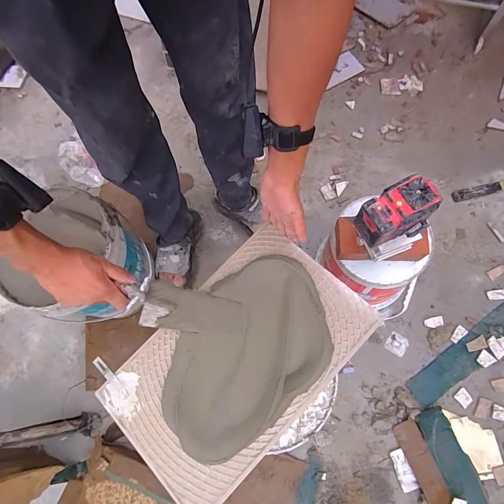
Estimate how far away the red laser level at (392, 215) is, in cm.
58.1
